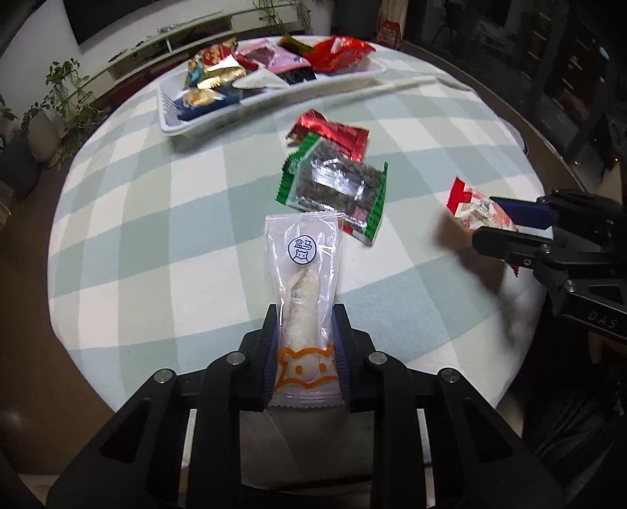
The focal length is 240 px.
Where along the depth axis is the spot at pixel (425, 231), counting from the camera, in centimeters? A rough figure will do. 17 cm.
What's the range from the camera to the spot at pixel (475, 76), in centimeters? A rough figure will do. 145 cm.
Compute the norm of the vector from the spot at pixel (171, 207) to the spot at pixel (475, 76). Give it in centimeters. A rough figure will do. 275 cm.
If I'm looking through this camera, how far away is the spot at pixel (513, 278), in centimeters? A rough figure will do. 14 cm.
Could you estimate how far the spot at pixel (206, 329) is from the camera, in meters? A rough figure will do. 0.14 m.
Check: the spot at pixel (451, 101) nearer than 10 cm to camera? Nope.
